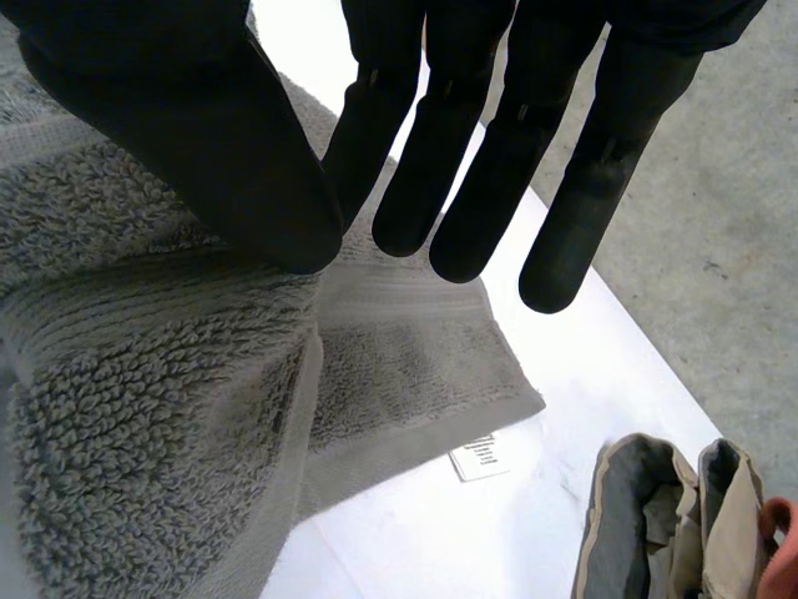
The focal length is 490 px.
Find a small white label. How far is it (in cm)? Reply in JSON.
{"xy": [478, 461], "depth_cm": 25.2}
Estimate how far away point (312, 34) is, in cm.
42.2
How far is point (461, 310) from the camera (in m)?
0.31
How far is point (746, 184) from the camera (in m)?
0.53
